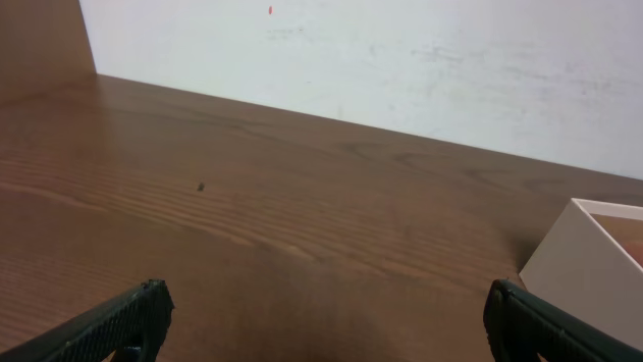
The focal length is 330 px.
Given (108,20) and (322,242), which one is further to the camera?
(108,20)

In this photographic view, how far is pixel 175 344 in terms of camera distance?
0.243 meters

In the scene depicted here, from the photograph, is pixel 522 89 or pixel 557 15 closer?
pixel 557 15

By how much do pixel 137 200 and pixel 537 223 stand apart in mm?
494

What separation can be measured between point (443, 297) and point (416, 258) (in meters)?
0.049

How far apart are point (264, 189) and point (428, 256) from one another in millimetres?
208

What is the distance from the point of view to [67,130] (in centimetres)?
47.1

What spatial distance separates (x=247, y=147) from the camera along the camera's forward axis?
0.495m

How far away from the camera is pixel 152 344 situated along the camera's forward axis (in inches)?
3.46

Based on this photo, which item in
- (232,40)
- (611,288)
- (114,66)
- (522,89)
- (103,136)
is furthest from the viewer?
(114,66)

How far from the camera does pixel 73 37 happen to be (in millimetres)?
597

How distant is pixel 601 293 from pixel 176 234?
0.369 metres

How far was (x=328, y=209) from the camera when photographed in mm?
397

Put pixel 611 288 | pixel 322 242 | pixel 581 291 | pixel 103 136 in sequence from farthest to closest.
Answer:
pixel 103 136, pixel 322 242, pixel 581 291, pixel 611 288

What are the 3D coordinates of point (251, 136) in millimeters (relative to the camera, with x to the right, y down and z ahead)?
(-111, -71, 524)

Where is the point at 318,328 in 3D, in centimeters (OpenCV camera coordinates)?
(-0.2, 12.0, 26.9)

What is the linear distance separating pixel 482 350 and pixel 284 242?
0.202 meters

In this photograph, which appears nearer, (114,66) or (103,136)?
(103,136)

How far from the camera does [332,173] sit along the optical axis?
0.463 meters

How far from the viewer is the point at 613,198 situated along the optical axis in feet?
1.676

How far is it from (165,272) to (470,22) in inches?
20.69

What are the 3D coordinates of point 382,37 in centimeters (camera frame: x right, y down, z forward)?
(9.8, -23.1, 52.9)

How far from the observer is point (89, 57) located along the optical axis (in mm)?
637
